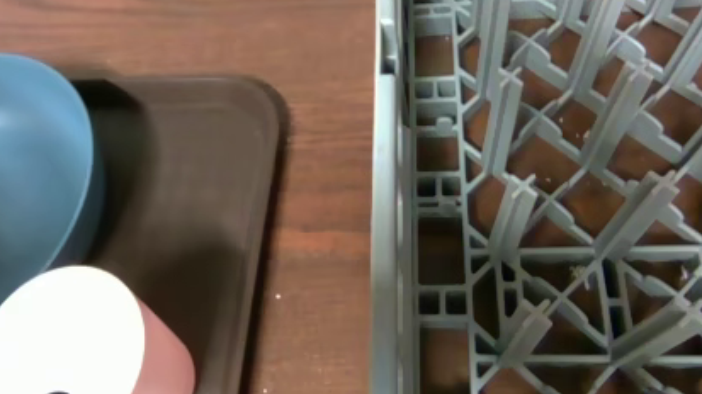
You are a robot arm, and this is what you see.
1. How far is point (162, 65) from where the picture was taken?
40.3 centimetres.
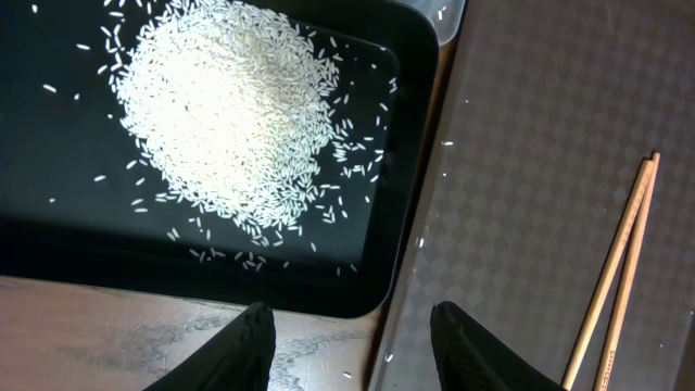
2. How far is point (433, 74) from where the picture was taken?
21.4 centimetres.
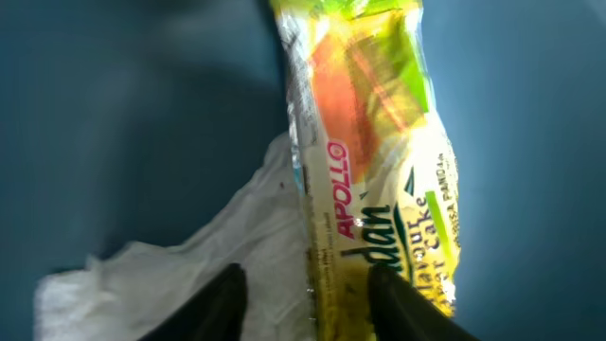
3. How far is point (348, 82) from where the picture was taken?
10.0 centimetres.
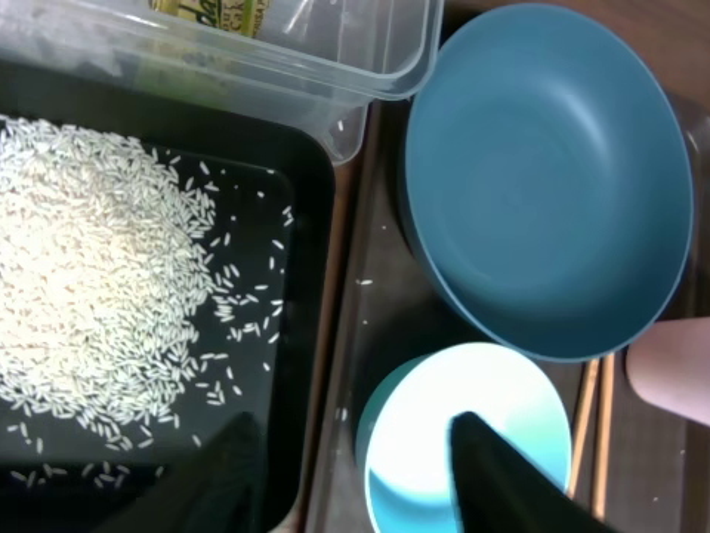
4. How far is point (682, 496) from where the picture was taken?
35.1 centimetres.
